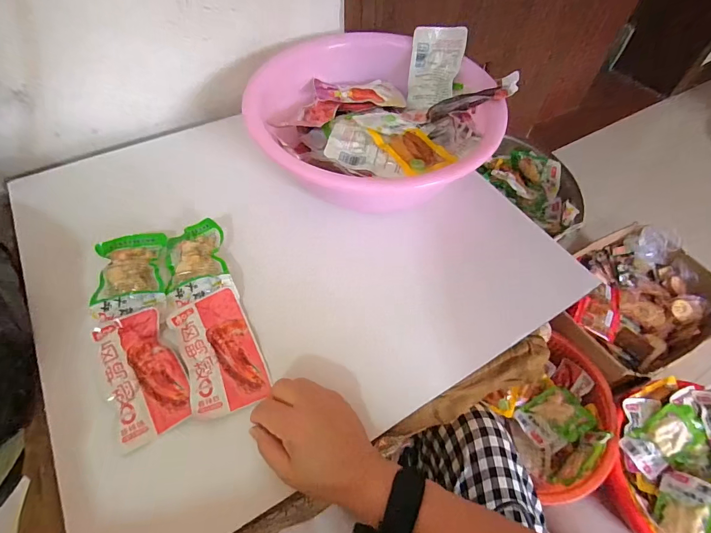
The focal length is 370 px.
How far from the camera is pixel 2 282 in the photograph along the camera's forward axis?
39.0 centimetres

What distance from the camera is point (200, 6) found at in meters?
0.53

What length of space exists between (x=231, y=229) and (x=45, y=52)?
1.036 ft

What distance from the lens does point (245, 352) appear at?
1.330ft

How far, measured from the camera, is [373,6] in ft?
2.11

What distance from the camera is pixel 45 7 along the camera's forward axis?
0.44 meters

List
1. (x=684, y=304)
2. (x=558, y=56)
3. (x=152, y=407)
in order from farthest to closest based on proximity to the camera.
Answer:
(x=558, y=56)
(x=684, y=304)
(x=152, y=407)

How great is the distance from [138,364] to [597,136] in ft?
7.22

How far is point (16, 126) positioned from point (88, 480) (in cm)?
47.1

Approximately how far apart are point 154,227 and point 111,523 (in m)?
0.33

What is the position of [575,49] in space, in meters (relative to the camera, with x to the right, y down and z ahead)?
(0.720, -0.711, 1.230)

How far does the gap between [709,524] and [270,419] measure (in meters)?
0.83

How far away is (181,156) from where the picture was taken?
1.790 ft

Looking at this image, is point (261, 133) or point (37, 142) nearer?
point (261, 133)

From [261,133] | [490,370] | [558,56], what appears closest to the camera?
[490,370]

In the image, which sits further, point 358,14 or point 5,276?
point 358,14

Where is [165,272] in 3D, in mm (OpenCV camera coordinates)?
(-227, 7, 448)

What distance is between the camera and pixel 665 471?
71.6cm

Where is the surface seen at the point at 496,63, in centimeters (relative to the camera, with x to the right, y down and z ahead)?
(40.4, -58.2, 107.5)

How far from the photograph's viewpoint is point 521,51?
1096 millimetres

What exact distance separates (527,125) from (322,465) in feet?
4.68

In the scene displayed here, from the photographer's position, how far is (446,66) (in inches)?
22.65

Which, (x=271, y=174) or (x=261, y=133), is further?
(x=271, y=174)
